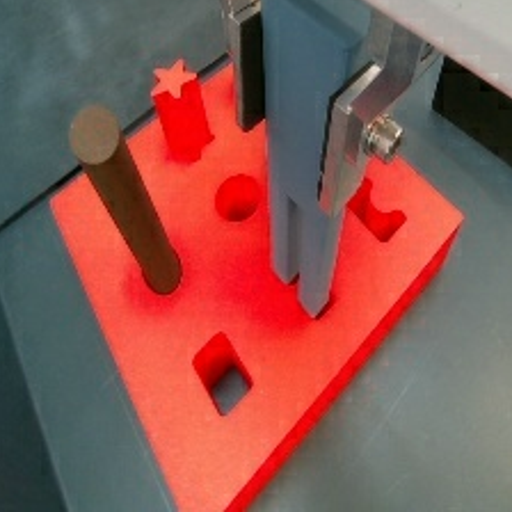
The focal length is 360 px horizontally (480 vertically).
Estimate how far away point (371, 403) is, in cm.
25.1
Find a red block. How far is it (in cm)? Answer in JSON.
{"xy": [177, 97], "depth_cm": 26.1}
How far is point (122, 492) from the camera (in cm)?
23.8
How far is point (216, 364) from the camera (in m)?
0.249
